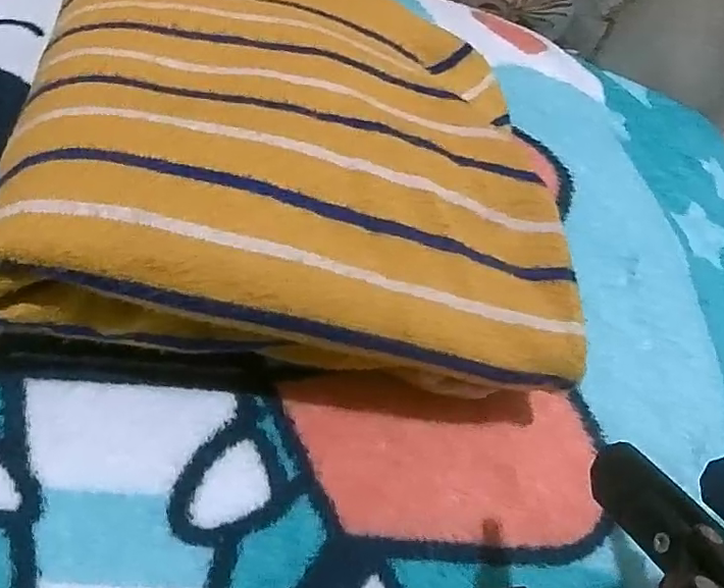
Tell me the distance between the camera and the mustard-yellow garment at 277,163.
Answer:
19.2 cm.
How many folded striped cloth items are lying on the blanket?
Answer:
Just one
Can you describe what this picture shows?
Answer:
A folded mustard-yellow cloth item with navy and pale stripes lies on a fuzzy, colorful patterned blanket, with dark gripper parts visible at the lower right.
At what distance from the camera does the spot at 496,320 appear?
Answer:
20.4 cm.
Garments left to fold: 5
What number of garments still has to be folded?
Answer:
There are 5 garments left to fold.
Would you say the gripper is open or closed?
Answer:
Open
Where along the depth axis is the spot at 636,140, counting from the camera?
Answer:
42.5 cm.
Quick one: depth of the spot at 144,391?
Answer:
19.4 cm.
